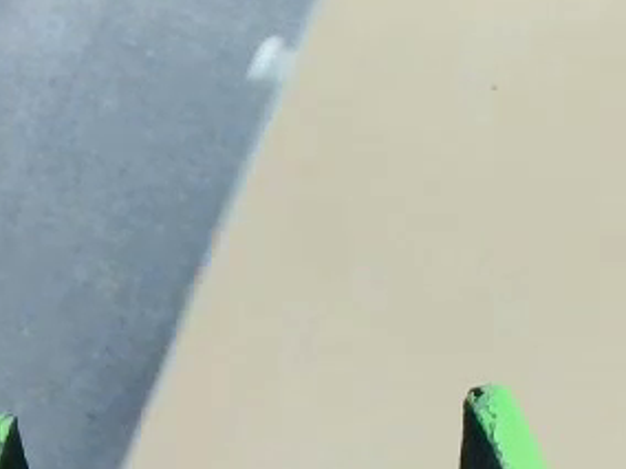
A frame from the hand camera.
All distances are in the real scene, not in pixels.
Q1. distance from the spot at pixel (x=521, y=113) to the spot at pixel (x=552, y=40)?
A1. 6 cm

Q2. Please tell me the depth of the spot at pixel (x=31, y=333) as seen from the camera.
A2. 127 cm

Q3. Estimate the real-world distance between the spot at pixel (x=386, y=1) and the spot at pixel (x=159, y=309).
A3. 96 cm

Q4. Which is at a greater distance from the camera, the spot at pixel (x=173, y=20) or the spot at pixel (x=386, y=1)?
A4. the spot at pixel (x=173, y=20)

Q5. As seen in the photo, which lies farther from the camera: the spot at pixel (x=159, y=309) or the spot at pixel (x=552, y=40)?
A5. the spot at pixel (x=159, y=309)

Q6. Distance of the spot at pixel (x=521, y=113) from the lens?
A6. 47 cm

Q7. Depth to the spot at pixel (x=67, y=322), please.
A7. 129 cm

